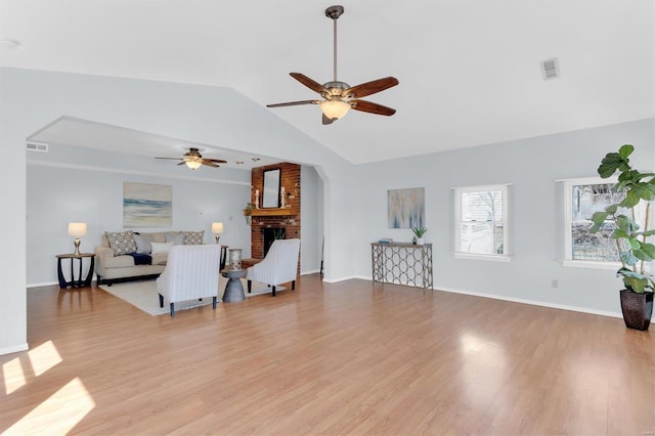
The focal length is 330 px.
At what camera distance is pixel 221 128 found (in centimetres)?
471

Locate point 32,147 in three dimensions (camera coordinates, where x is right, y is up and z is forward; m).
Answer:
(-4.97, 1.18, 5.56)

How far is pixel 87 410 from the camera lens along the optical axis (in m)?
2.18

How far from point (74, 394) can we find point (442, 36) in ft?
14.9

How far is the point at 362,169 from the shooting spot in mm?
7145

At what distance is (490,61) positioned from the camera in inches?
146

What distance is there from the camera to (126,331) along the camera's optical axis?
12.3ft

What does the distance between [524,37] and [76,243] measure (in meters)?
7.67

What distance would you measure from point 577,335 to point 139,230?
8035 mm

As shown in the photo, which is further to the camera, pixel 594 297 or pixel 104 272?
pixel 104 272

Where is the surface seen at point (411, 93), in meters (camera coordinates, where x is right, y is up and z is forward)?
(1.16, 1.71, 4.54)

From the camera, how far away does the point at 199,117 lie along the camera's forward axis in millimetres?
4477

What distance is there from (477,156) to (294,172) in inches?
159

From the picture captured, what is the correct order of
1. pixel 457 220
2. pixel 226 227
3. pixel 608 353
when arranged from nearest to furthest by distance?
pixel 608 353, pixel 457 220, pixel 226 227

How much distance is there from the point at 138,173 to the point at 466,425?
772cm

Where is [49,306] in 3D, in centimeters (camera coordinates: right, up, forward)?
(-403, -128, 479)

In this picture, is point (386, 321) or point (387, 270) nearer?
point (386, 321)

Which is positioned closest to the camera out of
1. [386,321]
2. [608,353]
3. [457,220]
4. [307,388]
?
[307,388]

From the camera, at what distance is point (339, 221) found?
6895 millimetres

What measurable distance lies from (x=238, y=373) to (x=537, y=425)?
2.15 metres

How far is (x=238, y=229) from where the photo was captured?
30.2ft

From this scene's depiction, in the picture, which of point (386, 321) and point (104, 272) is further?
point (104, 272)

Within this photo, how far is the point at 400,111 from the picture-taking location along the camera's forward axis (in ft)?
16.3
